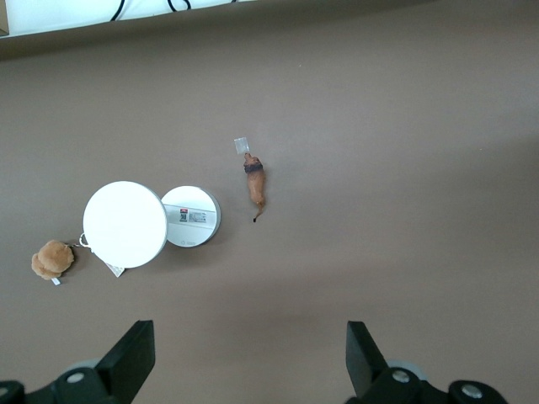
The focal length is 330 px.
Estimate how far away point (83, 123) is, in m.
0.659
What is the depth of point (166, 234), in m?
0.433
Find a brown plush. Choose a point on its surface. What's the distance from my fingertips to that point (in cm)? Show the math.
Where the fingertips would meet: at (251, 329), depth ≈ 16.4 cm
Brown plush: at (55, 257), depth ≈ 63.0 cm
Ahead = object depth - fingertip depth = 63.0 - 16.4 = 46.6 cm
Right of the fingertips ≈ -41.2 cm
Down from the fingertips ≈ 3.8 cm
Distance = sqrt(ahead^2 + right^2 + down^2) = sqrt(46.6^2 + (-41.2)^2 + 3.8^2) = 62.3 cm
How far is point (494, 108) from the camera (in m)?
0.624
